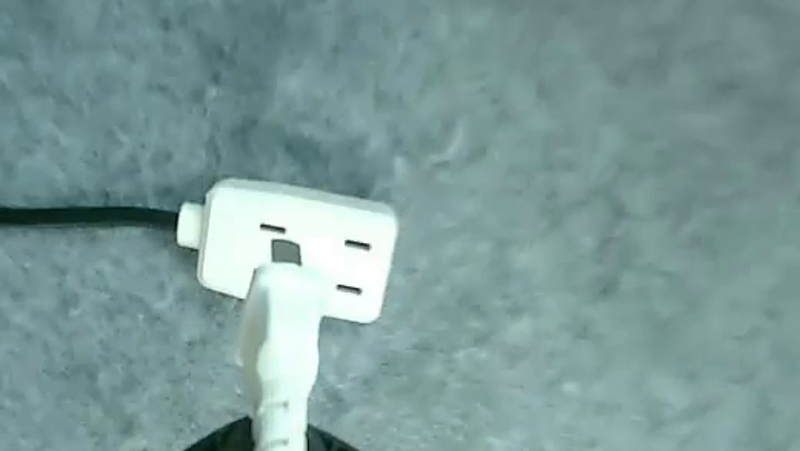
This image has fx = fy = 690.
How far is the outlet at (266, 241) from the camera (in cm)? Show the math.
True size: about 5.7 cm
Endpoints: (177, 223), (390, 267)
Apparent size = sqrt((390 - 177)^2 + (267 - 223)^2) = 217 px
Depth = focal length * true size / apparent size = 690 * 5.7 / 217 = 18.1 cm
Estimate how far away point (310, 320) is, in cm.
11.8
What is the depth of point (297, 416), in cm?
11.5
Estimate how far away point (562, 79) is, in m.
0.183
